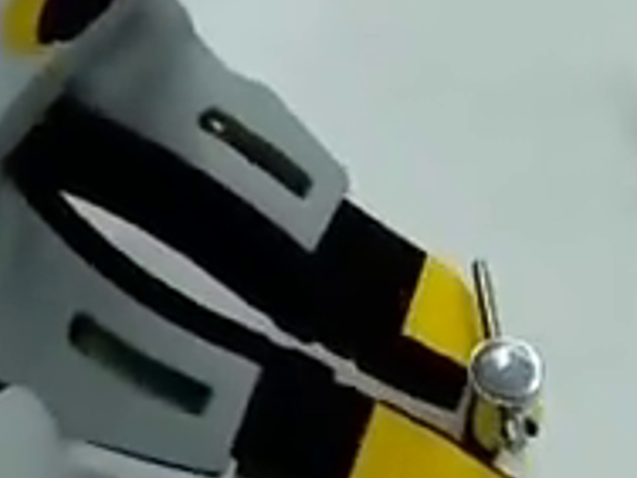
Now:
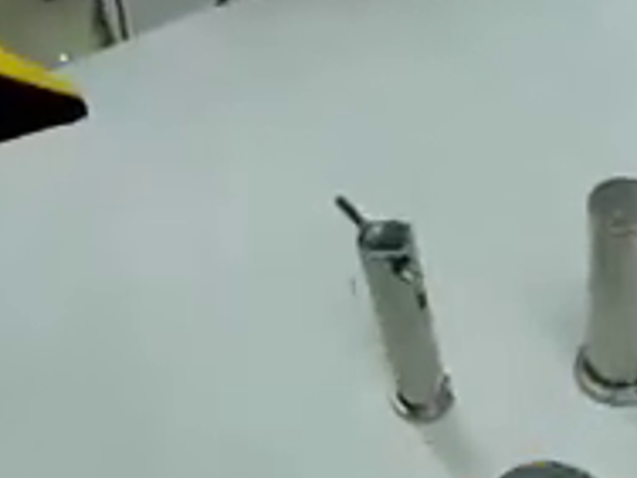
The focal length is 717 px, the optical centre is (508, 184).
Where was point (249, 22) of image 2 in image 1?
out of view
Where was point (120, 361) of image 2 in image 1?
[245, 52]
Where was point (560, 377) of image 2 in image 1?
[625, 169]
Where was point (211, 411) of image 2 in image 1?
[323, 112]
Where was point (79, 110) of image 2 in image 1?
moved
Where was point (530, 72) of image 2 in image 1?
out of view
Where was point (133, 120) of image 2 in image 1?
out of view
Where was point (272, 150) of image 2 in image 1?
out of view
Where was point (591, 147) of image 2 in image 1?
out of view
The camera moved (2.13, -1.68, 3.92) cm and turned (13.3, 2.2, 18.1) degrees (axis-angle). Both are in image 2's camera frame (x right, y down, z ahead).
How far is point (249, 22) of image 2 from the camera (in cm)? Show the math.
Match in image 1: out of view, so can't triangulate
Estimated depth ≈ 43.6 cm
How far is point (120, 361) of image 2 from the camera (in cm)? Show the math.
Match in image 1: (245, 52)
Lens distortion: too large to triangulate
Estimated depth ≈ 21.3 cm
